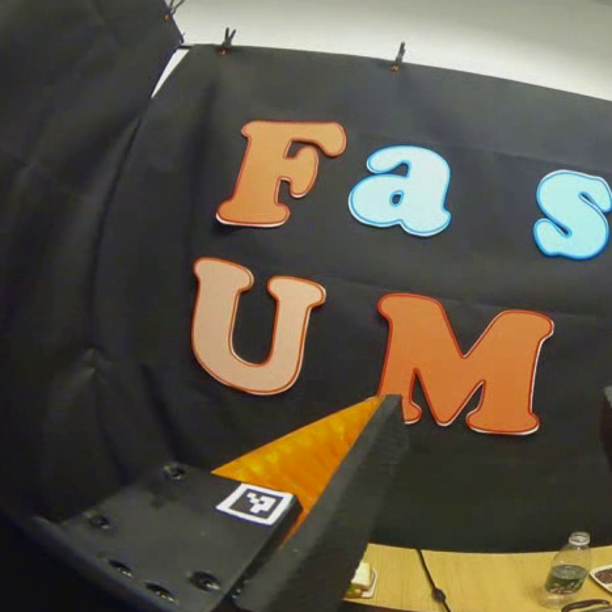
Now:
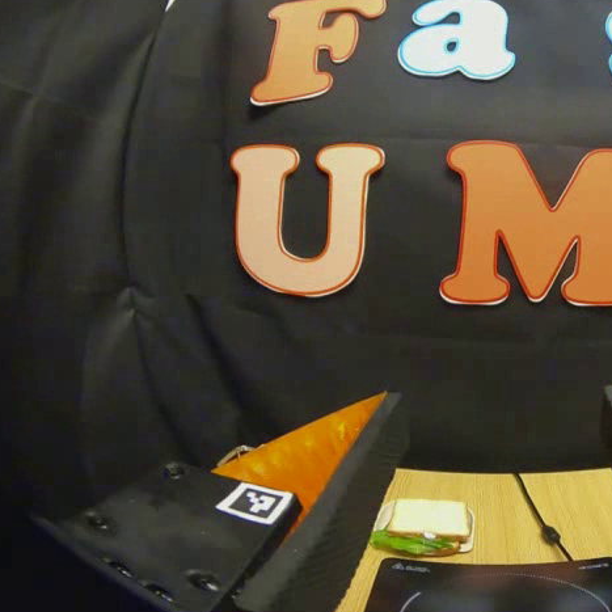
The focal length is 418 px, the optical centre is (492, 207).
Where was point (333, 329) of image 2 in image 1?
[269, 420]
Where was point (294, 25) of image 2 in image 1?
[262, 148]
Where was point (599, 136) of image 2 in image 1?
[514, 297]
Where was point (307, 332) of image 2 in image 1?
[246, 418]
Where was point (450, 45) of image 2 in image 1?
[395, 197]
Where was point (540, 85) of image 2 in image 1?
[469, 246]
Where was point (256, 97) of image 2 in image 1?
[221, 215]
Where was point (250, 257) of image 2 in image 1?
[203, 352]
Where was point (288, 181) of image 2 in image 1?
[242, 297]
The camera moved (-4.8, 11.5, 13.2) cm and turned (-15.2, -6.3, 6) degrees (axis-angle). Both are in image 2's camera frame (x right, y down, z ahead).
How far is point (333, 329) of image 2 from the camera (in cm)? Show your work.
In image 1: (269, 420)
Lens distortion: too large to triangulate
Depth ≈ 70.7 cm
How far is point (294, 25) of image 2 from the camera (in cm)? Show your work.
In image 1: (262, 148)
Lens distortion: too large to triangulate
Depth ≈ 84.0 cm
